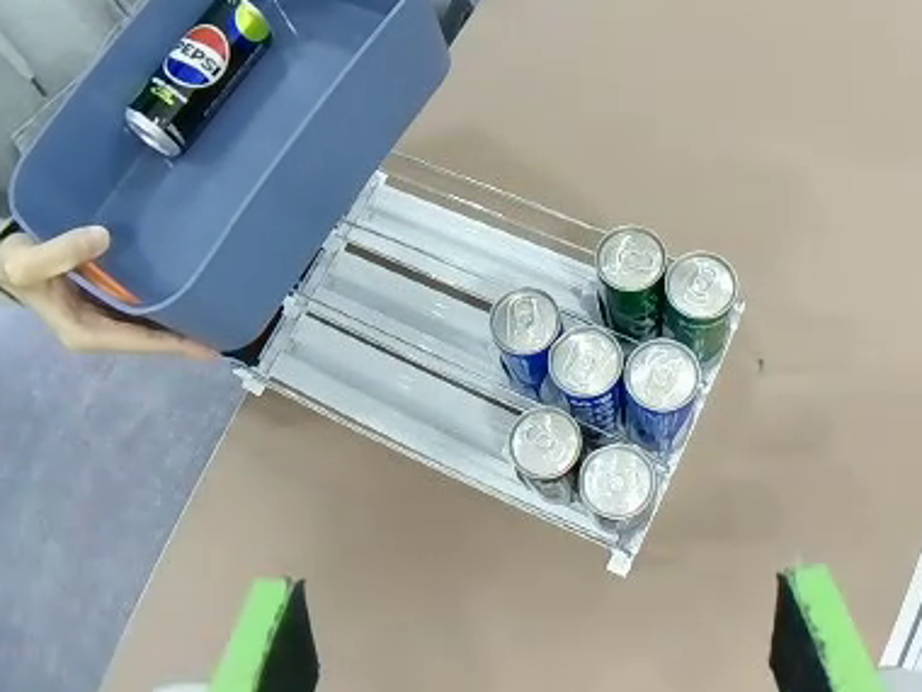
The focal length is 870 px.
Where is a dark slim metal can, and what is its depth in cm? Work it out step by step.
Pixel: (699, 280)
Edge pixels: (666, 308), (733, 308)
Size in pixels = 733 - 666 = 67 px
Actual size ≈ 4.8 cm
Depth = focal length * actual size / size in pixels = 870 * 4.8 / 67 = 62.3 cm
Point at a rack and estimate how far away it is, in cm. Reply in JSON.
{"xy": [382, 341], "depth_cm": 76.6}
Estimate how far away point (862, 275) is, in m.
0.749
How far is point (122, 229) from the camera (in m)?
0.591
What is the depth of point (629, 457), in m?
0.587
